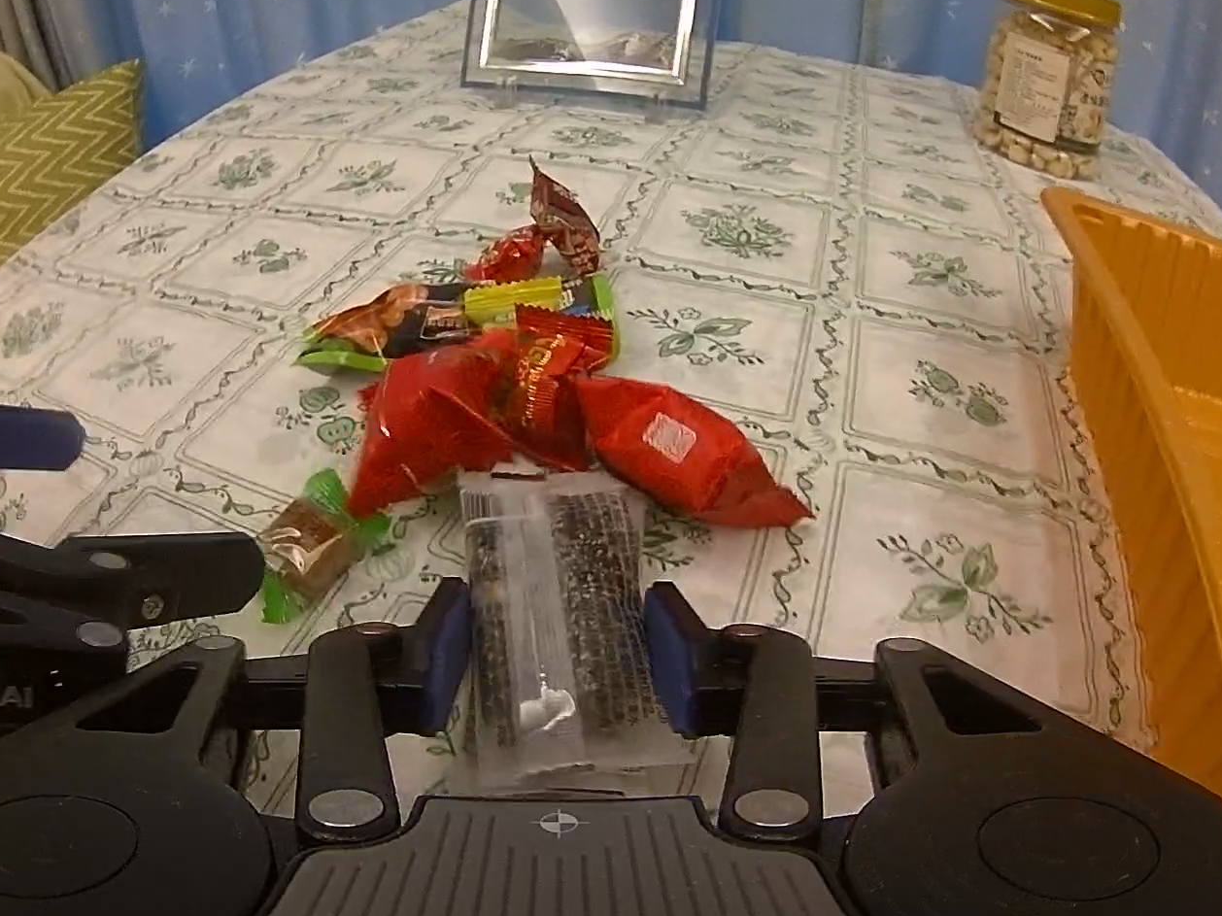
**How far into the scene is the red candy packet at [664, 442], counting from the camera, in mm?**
Roughly 177 millimetres from the viewpoint.

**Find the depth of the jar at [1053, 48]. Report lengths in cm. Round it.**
The camera is 35 centimetres from the jar at [1053, 48].

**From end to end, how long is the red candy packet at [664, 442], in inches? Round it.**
Looks like 3 inches.

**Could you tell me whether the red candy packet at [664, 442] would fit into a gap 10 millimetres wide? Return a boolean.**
false

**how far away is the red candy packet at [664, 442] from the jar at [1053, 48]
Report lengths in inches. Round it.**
Just about 17 inches.

